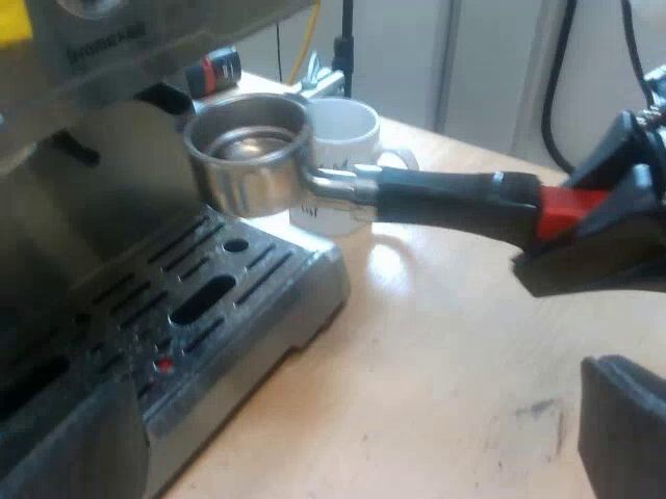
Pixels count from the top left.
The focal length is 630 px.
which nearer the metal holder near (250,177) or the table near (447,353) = metal holder
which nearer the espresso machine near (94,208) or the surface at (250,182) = surface at (250,182)
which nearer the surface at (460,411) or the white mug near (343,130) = surface at (460,411)
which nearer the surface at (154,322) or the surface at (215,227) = surface at (154,322)
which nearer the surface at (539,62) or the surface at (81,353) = surface at (81,353)
